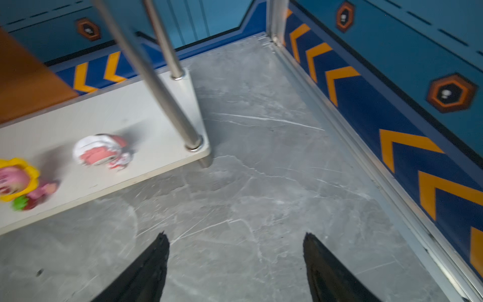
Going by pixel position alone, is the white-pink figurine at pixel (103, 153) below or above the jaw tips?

above

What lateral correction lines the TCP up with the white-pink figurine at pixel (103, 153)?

left 16.6 centimetres

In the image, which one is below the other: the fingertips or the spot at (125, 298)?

the spot at (125, 298)

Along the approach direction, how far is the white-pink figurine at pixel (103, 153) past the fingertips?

12.9 centimetres

